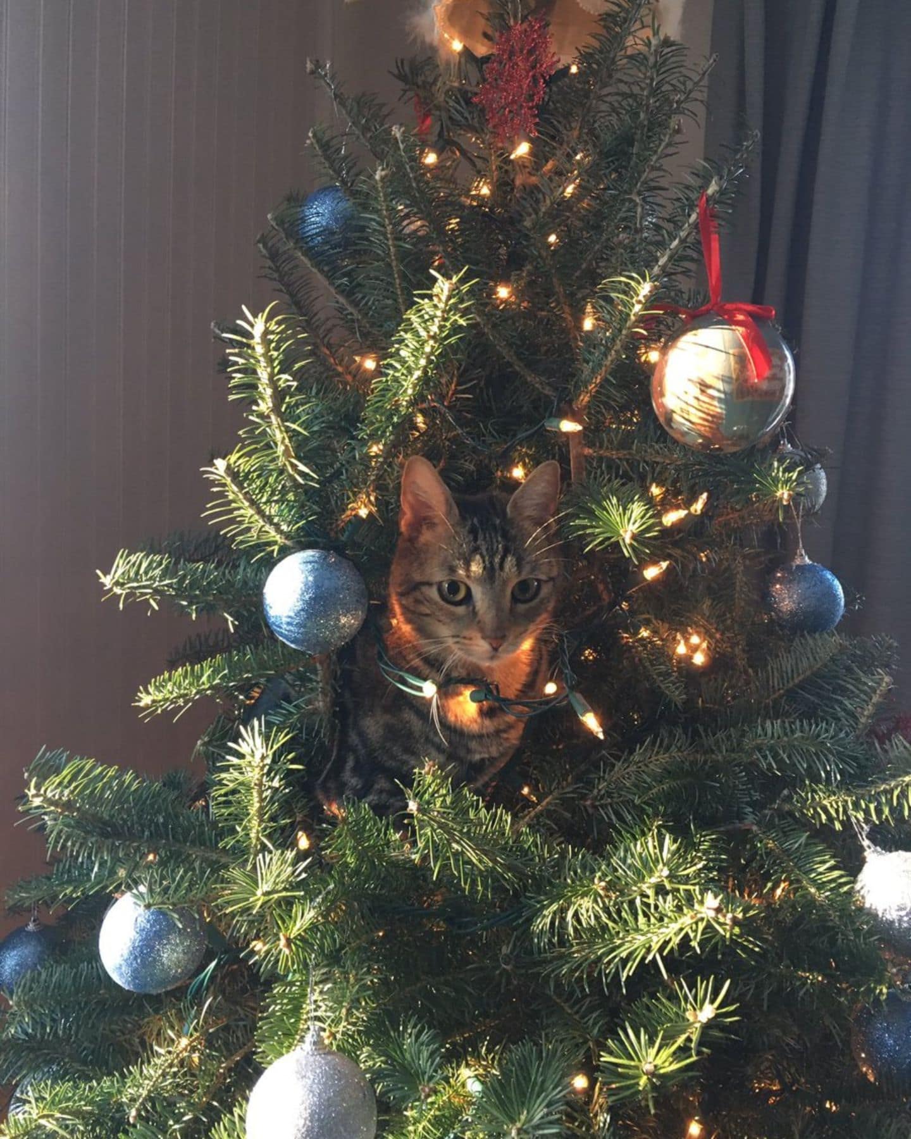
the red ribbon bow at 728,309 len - 0.113 m
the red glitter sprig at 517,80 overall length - 0.088 m
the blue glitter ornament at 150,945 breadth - 0.062 m
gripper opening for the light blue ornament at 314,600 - 0.061 m
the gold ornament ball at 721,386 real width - 0.083 m
